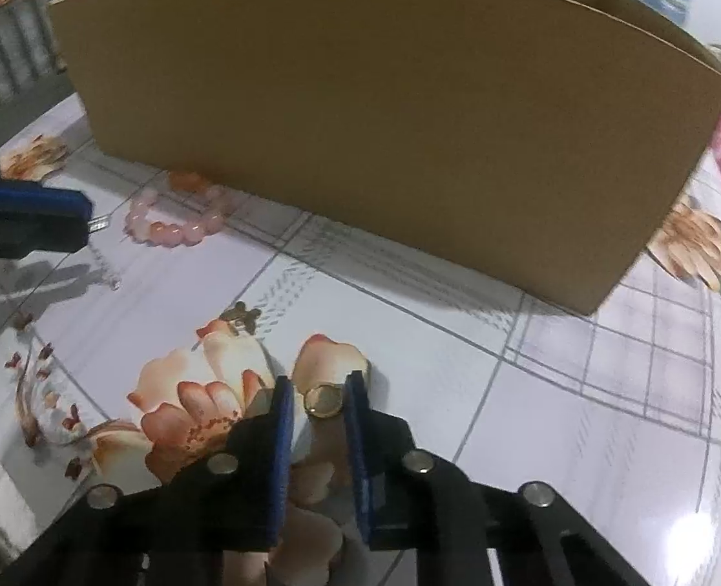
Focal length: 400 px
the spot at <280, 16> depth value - 9.6 cm
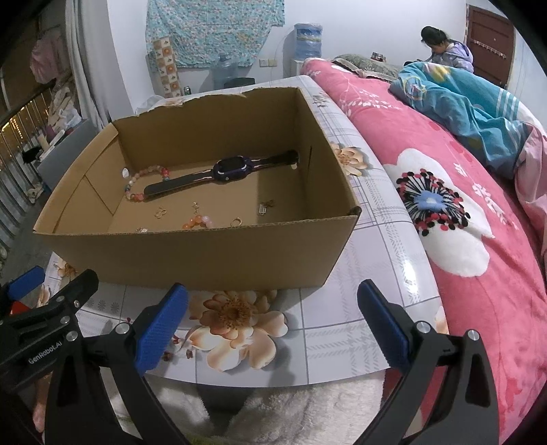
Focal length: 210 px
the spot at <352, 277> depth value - 18.8 cm
